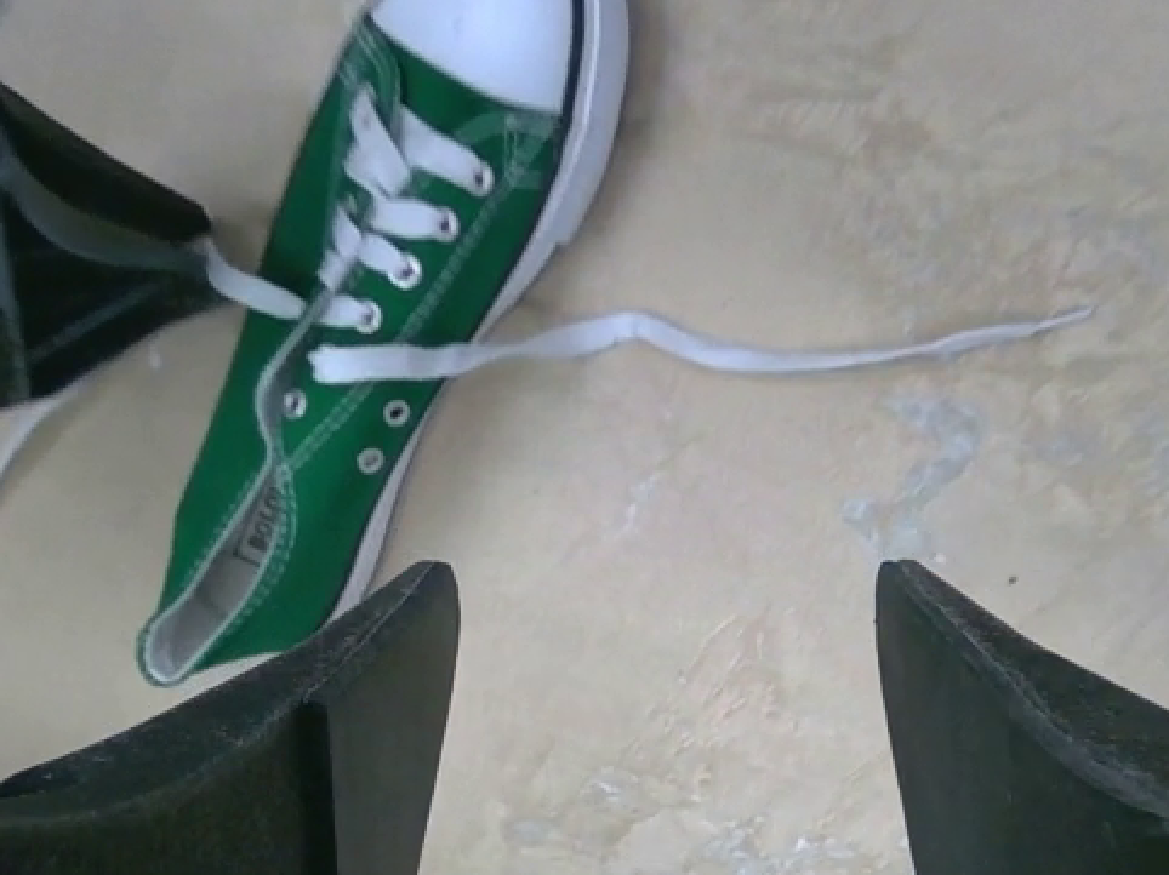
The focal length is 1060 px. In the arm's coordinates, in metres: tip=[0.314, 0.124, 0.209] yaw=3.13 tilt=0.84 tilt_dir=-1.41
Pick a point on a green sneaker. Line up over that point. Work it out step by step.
Green sneaker: pixel (464, 122)
Spot straight below the gripper: (786, 477)
Offset right in the picture ≈ -0.089 m
Offset up in the picture ≈ 0.106 m
Picture right, in the arm's axes = (cos(yaw), sin(yaw)) = (cos(3.13), sin(3.13)) = (-1.000, 0.012)
Picture up, in the arm's axes = (-sin(yaw), cos(yaw)) = (-0.012, -1.000)
Move = offset right × picture right + offset up × picture up = -0.089 × (-1.000, 0.012) + 0.106 × (-0.012, -1.000) = (0.088, -0.107) m
Target = tip + move = (0.314, 0.124) + (0.088, -0.107) = (0.402, 0.017) m
Length of the move = √(0.088² + (-0.107)²) = 0.139 m
Lined up before the move (within 0.02 m)? 0.139 ≥ 0.02, so no
